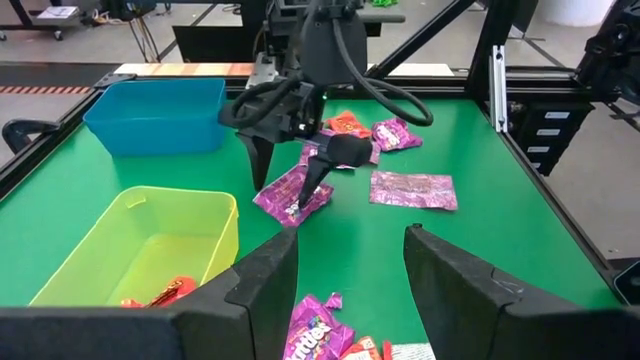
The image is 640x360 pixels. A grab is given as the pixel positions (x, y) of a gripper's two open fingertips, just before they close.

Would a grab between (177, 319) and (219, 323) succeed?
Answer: No

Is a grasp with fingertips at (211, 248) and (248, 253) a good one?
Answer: Yes

